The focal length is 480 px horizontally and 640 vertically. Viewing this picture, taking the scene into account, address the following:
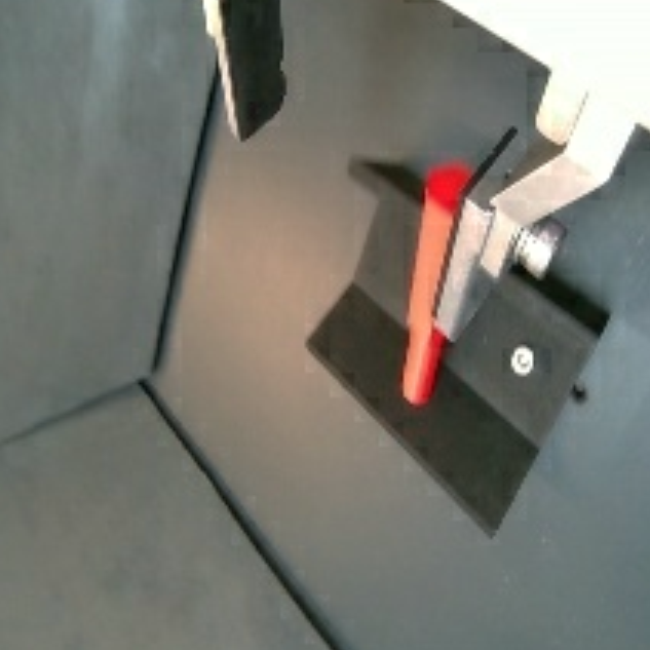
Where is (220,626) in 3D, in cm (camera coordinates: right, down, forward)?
(-7.4, 16.0, 34.5)

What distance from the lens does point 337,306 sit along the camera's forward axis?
0.905 feet

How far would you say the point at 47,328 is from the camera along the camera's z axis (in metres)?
0.388

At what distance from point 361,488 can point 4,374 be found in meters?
0.312

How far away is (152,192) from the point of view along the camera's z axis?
35.3 centimetres

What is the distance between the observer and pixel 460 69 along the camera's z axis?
0.780 ft

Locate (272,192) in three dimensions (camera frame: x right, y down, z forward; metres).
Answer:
(-0.035, -0.066, 0.318)

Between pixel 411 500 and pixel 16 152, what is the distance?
1.059 feet

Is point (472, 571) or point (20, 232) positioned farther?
point (20, 232)

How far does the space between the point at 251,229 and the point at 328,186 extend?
2.70 inches

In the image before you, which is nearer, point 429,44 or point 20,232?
point 429,44

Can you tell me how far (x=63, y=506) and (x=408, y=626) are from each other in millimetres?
283

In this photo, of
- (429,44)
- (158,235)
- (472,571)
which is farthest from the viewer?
(158,235)

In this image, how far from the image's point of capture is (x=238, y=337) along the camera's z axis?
0.353 meters

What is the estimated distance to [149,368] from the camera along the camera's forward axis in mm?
413

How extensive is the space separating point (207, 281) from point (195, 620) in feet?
0.605

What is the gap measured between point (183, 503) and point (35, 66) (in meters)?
0.260

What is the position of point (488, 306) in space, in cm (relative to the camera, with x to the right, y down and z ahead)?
(8.1, -0.7, 23.9)

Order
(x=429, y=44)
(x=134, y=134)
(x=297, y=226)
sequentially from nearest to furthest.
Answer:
(x=429, y=44) < (x=297, y=226) < (x=134, y=134)

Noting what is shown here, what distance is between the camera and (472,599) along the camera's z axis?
0.892 ft

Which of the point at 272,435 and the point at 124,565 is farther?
the point at 124,565

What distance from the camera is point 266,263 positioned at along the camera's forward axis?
32.8 centimetres

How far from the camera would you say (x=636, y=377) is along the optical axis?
21.2 cm
